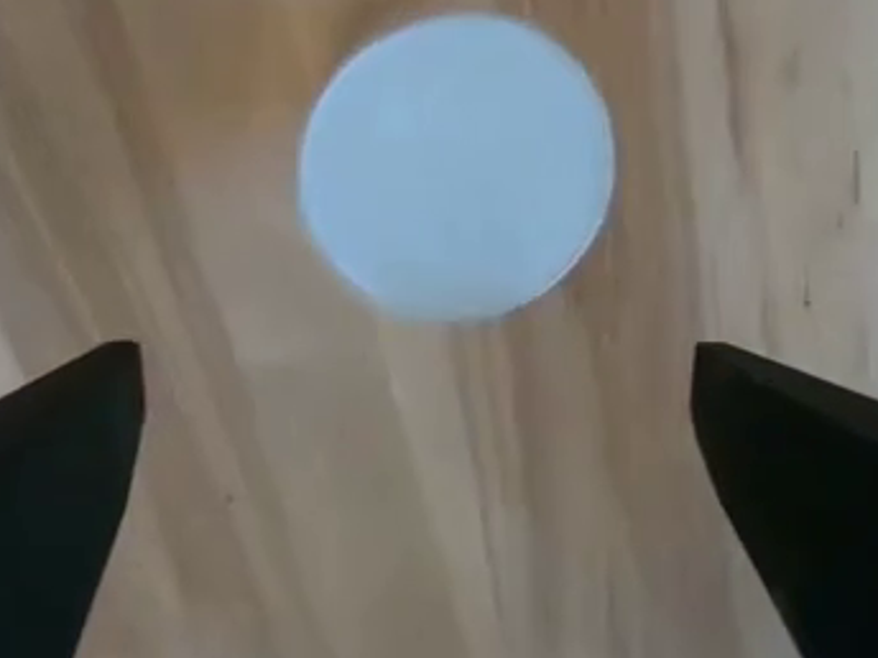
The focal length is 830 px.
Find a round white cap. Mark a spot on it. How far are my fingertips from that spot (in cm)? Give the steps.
Where the fingertips would meet: at (427, 373), depth: about 10.9 cm
Round white cap: at (458, 167), depth: about 11.4 cm
Ahead = object depth - fingertip depth = 11.4 - 10.9 = 0.5 cm
Right of the fingertips: about 0.5 cm
Down from the fingertips: about -2.8 cm
Distance = sqrt(ahead^2 + right^2 + down^2) = sqrt(0.5^2 + 0.5^2 + (-2.8)^2) = 2.9 cm
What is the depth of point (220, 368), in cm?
20.0
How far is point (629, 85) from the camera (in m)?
0.18
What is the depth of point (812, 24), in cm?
17.1
